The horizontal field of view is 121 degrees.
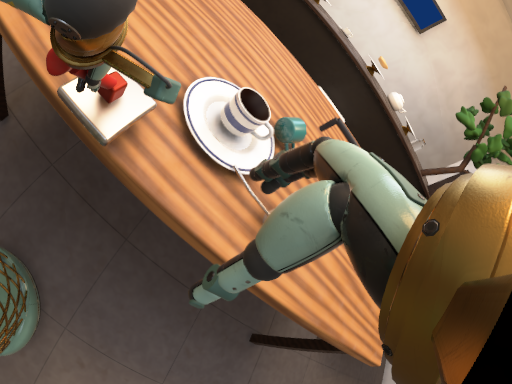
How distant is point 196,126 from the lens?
1.545ft

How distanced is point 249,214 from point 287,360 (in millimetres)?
1377

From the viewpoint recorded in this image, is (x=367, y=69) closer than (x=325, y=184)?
No

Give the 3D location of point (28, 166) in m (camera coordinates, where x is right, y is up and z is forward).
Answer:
(-0.997, 0.112, 0.730)

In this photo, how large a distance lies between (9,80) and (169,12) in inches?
39.97

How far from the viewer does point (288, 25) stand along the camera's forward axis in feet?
5.058

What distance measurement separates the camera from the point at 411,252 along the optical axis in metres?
0.043

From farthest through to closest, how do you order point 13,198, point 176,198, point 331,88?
point 331,88 → point 13,198 → point 176,198

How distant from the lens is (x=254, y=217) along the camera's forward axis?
20.69 inches

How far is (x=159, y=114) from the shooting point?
1.437 ft

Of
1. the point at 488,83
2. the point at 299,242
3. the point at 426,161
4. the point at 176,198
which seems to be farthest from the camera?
the point at 426,161

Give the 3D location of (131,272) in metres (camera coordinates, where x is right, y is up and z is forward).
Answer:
(-0.555, -0.359, 0.947)

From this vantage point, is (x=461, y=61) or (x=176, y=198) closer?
(x=176, y=198)

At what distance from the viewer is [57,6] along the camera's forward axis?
0.061 m

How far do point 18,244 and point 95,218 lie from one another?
0.384 m

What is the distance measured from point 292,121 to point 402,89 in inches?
136.62

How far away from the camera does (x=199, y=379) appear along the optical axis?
0.940m

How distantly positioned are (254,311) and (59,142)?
139.3cm

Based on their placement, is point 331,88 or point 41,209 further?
point 331,88

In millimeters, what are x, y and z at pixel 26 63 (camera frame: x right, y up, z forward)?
(-434, 243, 265)

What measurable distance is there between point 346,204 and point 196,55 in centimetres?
65.2

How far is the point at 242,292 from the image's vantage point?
1.321m

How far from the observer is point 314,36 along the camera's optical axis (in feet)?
5.045
